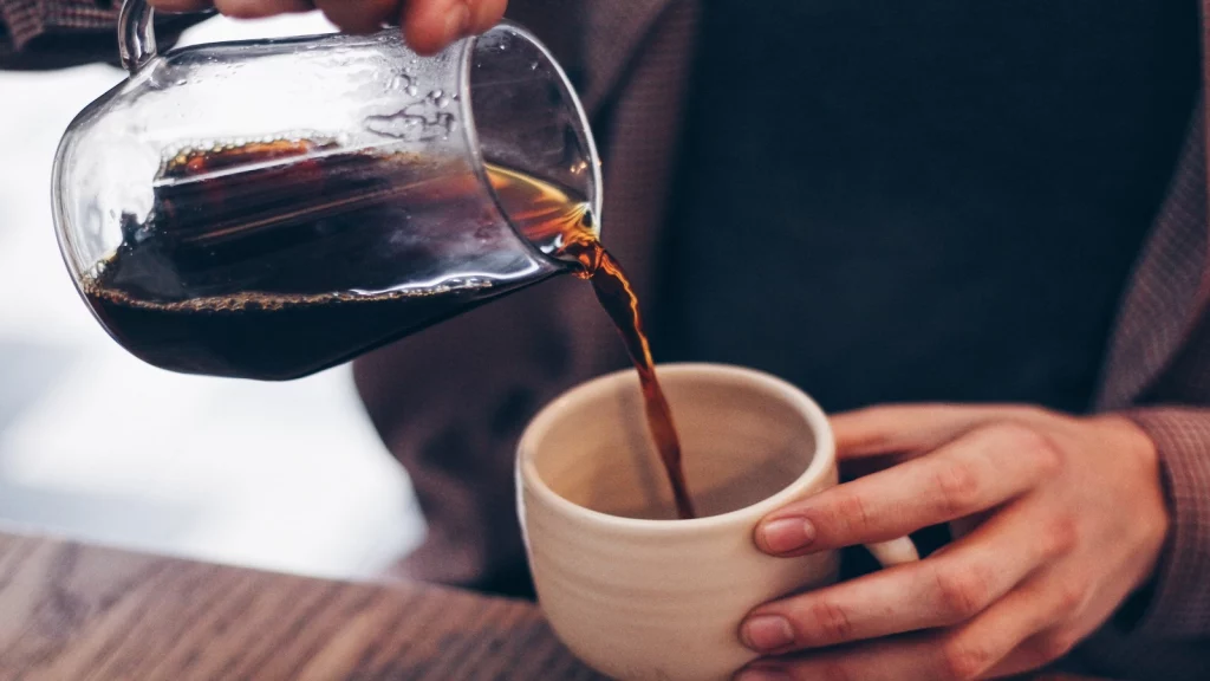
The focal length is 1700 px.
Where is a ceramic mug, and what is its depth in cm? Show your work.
Pixel: (637, 532)
Endpoints: (553, 623), (807, 397)
Apparent span = √((807 − 553)² + (623 − 397)²) = 340 px
True span ≈ 9.4 cm
Distance = focal length × true span ÷ apparent span = 1700 × 9.4 ÷ 340 = 47.0 cm
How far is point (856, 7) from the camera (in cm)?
65.2
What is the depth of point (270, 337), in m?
0.456
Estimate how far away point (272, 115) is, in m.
0.437
